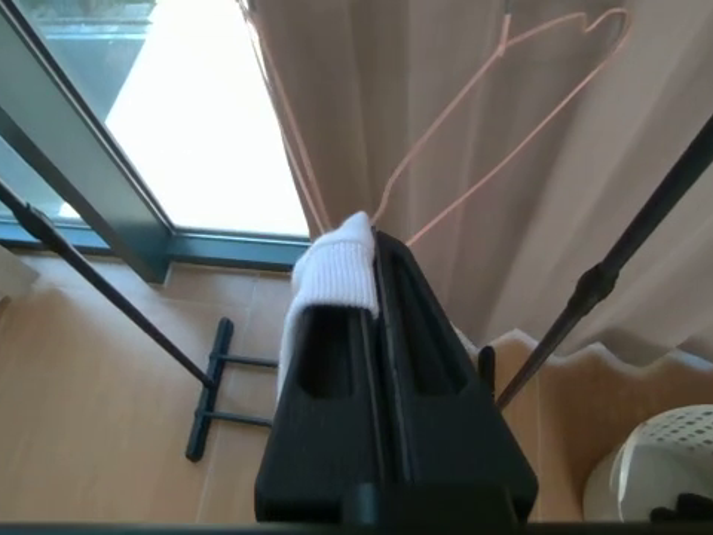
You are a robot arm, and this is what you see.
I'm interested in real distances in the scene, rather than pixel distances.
Straight-line distance, the spot at (208, 332) to the spot at (477, 185): 0.98 m.
The spot at (208, 332) is at a depth of 1.44 m.
From the camera, the spot at (189, 165) is more distant than the spot at (712, 430) by 0.20 m.
Of the spot at (241, 315) and the spot at (477, 185), the one in front from the camera's view is the spot at (477, 185).
